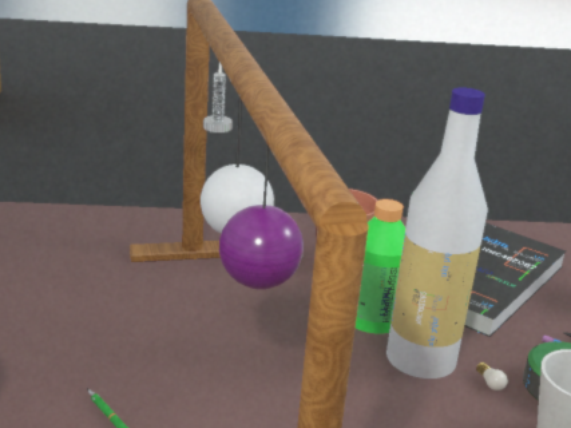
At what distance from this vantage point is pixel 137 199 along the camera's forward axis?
109.46 inches

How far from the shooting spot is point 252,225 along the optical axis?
0.611 m

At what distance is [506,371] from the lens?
2.888ft

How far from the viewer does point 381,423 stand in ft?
2.584

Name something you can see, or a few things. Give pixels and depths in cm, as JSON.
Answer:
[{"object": "bulb", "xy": [492, 376], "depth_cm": 84.0}, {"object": "bottle", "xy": [440, 250], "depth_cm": 79.2}]

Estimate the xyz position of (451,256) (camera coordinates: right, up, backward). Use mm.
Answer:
(161, -41, -793)

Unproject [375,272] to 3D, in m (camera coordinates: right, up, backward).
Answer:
(0.098, -0.064, -0.893)

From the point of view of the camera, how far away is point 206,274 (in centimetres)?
101.5

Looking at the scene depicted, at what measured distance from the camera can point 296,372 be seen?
2.787 feet

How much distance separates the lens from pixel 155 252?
1033mm

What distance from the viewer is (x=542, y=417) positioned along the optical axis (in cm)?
75.9
